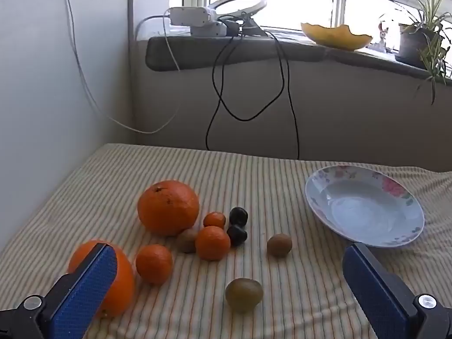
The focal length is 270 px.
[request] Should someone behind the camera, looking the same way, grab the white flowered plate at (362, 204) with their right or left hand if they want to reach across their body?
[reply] left
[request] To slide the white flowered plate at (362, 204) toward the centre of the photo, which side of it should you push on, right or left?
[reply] right
